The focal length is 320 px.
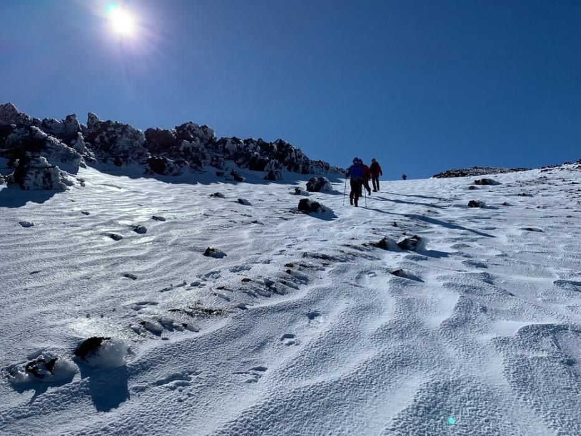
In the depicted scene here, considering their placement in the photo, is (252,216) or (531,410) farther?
(252,216)

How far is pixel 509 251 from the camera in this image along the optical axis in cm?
460

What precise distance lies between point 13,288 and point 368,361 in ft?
11.1

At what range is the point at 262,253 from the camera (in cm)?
458

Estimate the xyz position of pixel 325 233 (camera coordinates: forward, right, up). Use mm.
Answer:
(5996, 658, -283)

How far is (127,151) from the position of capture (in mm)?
19125

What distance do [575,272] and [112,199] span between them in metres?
9.12

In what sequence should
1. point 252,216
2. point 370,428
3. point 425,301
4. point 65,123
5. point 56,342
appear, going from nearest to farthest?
point 370,428, point 56,342, point 425,301, point 252,216, point 65,123

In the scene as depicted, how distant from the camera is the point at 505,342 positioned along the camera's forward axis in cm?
220

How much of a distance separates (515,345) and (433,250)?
2.69 m

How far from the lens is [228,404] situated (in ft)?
5.48

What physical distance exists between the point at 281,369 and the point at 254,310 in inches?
32.4

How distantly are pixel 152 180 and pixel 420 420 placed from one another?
1413 cm

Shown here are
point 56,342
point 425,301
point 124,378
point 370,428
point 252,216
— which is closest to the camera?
point 370,428

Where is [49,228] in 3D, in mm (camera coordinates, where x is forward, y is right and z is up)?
(5129, -3820, -173)

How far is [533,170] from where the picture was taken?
20.4m

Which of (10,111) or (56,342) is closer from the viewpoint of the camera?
(56,342)

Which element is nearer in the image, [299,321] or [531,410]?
[531,410]

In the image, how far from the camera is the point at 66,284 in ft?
10.7

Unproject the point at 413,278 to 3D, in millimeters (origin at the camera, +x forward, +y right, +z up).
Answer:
(3516, 1333, -653)

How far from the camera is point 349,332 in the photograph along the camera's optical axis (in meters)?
2.36

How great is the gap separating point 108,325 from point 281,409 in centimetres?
163

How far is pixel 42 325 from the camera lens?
2471 mm
